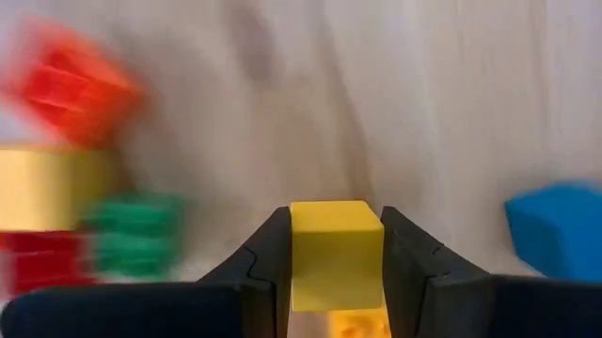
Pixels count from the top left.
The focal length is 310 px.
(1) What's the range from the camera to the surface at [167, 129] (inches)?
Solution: approximately 5.1 inches
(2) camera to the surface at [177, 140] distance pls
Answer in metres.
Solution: approximately 0.130 metres
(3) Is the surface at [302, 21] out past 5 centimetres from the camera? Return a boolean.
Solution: true
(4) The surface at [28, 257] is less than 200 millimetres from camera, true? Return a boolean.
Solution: true
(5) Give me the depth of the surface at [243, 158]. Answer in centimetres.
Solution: approximately 13.2 centimetres
